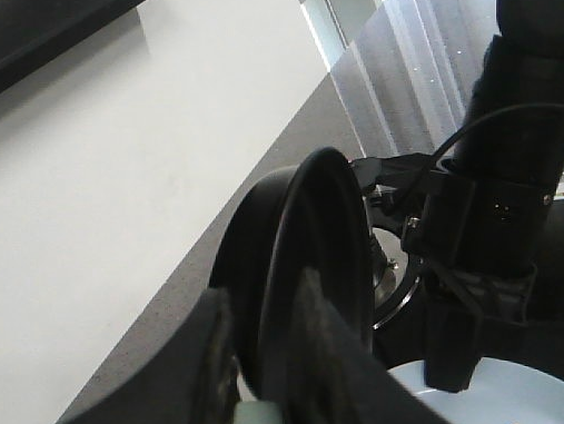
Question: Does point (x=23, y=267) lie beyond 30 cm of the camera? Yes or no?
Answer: Yes.

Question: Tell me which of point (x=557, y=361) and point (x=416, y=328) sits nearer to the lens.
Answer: Weighing point (x=557, y=361) against point (x=416, y=328) for camera distance, the nearer is point (x=557, y=361).

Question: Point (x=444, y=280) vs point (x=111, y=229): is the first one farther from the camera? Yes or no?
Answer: No.

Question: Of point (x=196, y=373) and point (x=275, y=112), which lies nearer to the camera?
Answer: Comparing point (x=196, y=373) with point (x=275, y=112), the nearer to the camera is point (x=196, y=373).

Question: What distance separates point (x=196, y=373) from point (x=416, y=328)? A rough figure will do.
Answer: distance from point (x=196, y=373) to point (x=416, y=328) is roughly 42 cm

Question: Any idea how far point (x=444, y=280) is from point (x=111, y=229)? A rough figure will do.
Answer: Point (x=444, y=280) and point (x=111, y=229) are 46 cm apart.

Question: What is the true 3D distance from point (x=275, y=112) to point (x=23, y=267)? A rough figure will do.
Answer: Measured point to point, point (x=275, y=112) and point (x=23, y=267) are 51 cm apart.

